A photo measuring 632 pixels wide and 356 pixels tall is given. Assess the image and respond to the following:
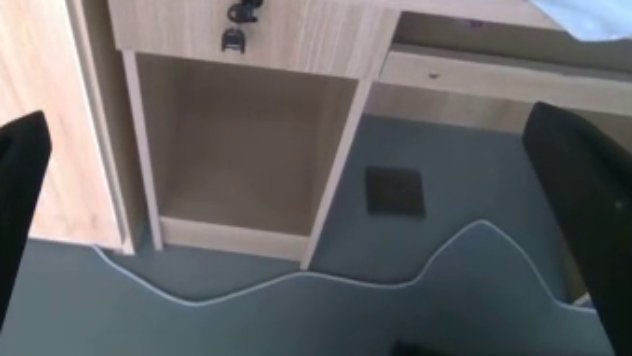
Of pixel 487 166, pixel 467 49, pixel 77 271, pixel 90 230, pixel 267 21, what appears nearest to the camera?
pixel 267 21

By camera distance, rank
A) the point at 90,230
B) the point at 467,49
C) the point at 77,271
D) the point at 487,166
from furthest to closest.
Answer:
1. the point at 487,166
2. the point at 77,271
3. the point at 90,230
4. the point at 467,49

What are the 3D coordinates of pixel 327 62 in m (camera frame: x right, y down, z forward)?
(0.010, -0.125, 0.671)

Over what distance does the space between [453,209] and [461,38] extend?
2.161 feet

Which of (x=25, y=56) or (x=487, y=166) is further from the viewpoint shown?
(x=487, y=166)

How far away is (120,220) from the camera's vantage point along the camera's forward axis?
0.982 metres

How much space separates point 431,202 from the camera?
1.291 meters

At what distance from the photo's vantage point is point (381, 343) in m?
1.122

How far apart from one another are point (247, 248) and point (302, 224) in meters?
0.125

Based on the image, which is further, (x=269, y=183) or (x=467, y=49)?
(x=269, y=183)

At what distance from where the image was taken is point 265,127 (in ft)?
3.861

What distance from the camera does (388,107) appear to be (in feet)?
4.435

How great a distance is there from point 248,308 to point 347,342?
184 mm

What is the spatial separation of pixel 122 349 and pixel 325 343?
35.6 centimetres

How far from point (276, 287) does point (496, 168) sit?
55.1 centimetres

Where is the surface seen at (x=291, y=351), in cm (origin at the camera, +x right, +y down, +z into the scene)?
(-4.6, 30.4, 108.5)

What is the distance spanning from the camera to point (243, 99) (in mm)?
1202

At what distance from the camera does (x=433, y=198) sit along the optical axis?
1.298 meters

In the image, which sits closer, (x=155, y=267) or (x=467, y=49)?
(x=467, y=49)

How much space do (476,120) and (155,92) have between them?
0.779m

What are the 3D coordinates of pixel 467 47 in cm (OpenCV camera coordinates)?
(15.9, -14.0, 68.2)

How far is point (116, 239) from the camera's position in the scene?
3.356ft

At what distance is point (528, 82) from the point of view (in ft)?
2.273
